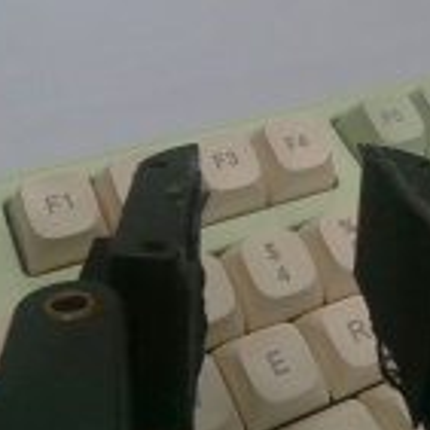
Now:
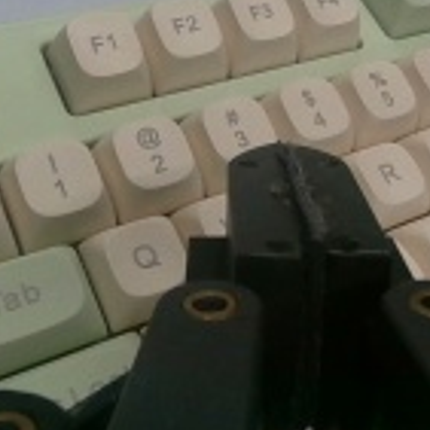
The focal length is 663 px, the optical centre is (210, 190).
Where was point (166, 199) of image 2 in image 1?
hidden
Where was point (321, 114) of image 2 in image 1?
[285, 268]
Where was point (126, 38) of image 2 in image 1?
[83, 196]
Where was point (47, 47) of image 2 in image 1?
[8, 204]
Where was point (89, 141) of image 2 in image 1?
hidden
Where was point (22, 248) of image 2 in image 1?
out of view
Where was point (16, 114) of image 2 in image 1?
out of view
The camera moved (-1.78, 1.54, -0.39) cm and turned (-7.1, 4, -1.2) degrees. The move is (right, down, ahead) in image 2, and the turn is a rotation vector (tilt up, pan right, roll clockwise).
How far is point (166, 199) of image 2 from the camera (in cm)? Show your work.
In image 1: hidden, so can't triangulate
Depth ≈ 12.4 cm
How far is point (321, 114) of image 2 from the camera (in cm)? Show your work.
In image 1: (285, 268)
Lens distortion: small
With the camera's turn undone = (285, 268) rotated by (7.1, -4, 1.2) degrees = (237, 186)
Parallax in x = 237 − 321 = -84 px
Pixels from centre = 237 − 210 = 27 px
Depth = (focal length × move right − pixels from centre × move ahead) ÷ parallax = (663 × (-1.78) − 27 × (-0.39)) ÷ (-84) = (-1180.14 − (-10.53)) ÷ (-84) = -1169.61 ÷ (-84) = 13.9 cm
